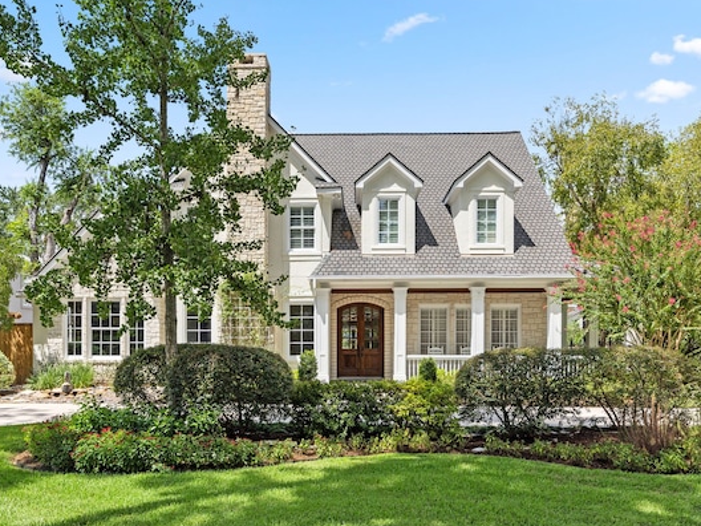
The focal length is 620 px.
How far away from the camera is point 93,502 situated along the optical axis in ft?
21.1

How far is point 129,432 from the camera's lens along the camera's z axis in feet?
28.2

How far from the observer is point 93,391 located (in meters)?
16.8

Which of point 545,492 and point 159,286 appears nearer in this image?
point 545,492

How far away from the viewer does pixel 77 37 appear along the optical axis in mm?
9030

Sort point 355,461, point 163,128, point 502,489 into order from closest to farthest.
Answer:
point 502,489, point 355,461, point 163,128

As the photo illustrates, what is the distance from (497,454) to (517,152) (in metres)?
15.3

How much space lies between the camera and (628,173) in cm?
2658

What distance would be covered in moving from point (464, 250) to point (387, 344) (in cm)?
373

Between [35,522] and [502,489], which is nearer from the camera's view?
[35,522]

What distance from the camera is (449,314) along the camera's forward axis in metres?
19.5

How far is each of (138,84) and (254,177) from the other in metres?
2.23

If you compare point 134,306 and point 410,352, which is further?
point 410,352

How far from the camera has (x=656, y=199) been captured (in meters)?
24.8

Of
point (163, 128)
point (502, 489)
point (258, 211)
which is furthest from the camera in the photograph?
point (258, 211)

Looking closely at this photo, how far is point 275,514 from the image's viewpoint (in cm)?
600

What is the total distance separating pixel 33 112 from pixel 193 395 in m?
24.0

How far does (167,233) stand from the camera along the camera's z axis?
9343 millimetres

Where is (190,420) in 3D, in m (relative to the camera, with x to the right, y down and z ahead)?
(-2.25, 2.21, 8.72)

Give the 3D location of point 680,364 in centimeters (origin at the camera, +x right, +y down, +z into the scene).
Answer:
(486, 150, 928)

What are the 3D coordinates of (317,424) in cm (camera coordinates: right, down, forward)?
(-49, 243, 940)

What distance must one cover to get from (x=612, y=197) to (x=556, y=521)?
76.8ft

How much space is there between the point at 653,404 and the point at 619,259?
3007mm
